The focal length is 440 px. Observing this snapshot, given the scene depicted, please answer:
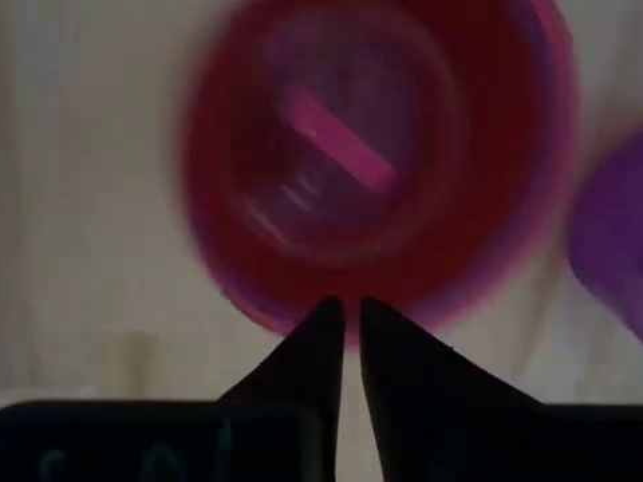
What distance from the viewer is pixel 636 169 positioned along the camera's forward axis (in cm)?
22.4

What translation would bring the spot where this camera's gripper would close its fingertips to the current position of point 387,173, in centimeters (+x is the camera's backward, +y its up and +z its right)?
(-7.4, 4.9, 1.8)

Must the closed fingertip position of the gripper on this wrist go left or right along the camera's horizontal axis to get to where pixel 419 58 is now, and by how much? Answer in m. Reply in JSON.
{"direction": "right", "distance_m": 0.029}

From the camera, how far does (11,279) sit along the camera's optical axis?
0.531 feet

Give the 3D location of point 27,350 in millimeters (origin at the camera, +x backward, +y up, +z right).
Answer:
(-173, -44, -120)

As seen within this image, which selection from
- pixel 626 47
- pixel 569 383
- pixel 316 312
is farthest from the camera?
pixel 569 383

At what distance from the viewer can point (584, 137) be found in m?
0.217

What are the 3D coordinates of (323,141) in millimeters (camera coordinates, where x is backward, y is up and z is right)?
(-173, 40, 1)

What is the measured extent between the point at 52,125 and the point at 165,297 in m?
0.077

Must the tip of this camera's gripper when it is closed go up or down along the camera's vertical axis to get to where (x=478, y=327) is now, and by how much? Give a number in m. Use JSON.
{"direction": "down", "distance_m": 0.028}

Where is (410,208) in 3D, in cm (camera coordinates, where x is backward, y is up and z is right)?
(-18.9, 1.4, 3.9)

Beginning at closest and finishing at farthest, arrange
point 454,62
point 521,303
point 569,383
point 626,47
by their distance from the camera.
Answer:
point 454,62 → point 626,47 → point 521,303 → point 569,383

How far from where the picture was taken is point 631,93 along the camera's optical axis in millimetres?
218

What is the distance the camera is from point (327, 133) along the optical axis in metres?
0.173

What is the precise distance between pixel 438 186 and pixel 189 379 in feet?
0.468

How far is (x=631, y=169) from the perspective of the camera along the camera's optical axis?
0.734ft

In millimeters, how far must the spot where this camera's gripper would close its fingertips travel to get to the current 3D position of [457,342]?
152

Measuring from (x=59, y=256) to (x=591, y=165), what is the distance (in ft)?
0.823

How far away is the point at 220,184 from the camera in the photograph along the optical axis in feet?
0.554

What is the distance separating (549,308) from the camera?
25.4 cm

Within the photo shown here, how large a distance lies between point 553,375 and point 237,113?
10.00 inches

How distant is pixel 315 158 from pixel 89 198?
87mm

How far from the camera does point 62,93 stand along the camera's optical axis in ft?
0.478

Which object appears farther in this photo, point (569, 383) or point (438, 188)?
point (569, 383)

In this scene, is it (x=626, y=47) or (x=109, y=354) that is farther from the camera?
(x=626, y=47)

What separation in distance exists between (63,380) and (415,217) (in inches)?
6.57

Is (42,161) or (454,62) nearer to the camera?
(42,161)
